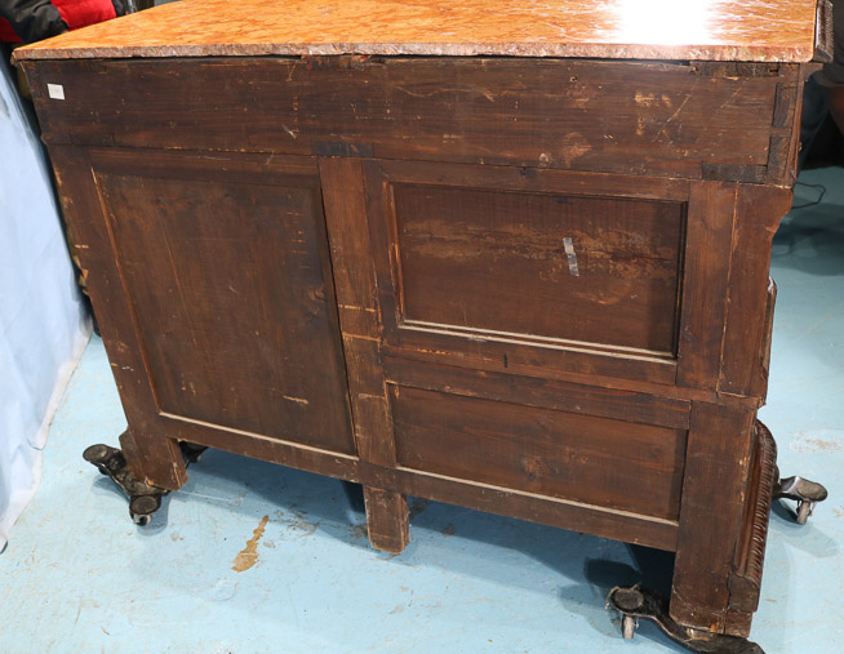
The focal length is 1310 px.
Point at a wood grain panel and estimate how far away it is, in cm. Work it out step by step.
Position in the image: (418, 109)
Edge pixels: (36, 98), (769, 124)
Size in pixels = sqrt((769 - 36)^2 + (124 - 98)^2) = 733 px
Physical size ≈ 119.3 cm
Distance = focal length * physical size / size in pixels = 1310 * 119.3 / 733 = 213.2 cm
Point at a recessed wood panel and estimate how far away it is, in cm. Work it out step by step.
Position in the image: (541, 450)
Edge pixels: (394, 419), (680, 476)
Size in pixels = sqrt((680 - 394)^2 + (476 - 419)^2) = 292 px
Physical size ≈ 52.7 cm
Distance = focal length * physical size / size in pixels = 1310 * 52.7 / 292 = 236.4 cm
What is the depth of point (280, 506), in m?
2.782
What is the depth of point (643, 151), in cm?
204.2
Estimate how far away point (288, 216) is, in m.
2.351
